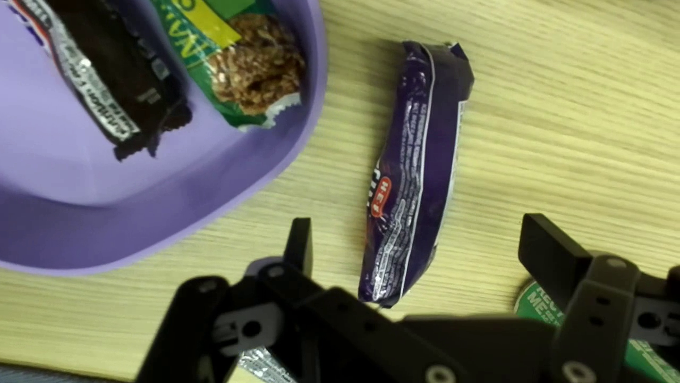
Depth-wise, the spot at pixel 300,71 or the spot at pixel 463,207: which comes first? spot at pixel 300,71
Depth-wise, the spot at pixel 575,309 or the purple wrapped bar located at 414,175: which comes first? spot at pixel 575,309
Depth-wise, the spot at pixel 37,126 or the spot at pixel 224,244: which comes first? spot at pixel 37,126
Depth-wise, the spot at pixel 245,93 or the spot at pixel 498,260: which comes first? spot at pixel 245,93
Q: distance between the purple wrapped bar located at 414,175 and the spot at pixel 498,260, in millimetres? A rough figure will do. Just the number. 106
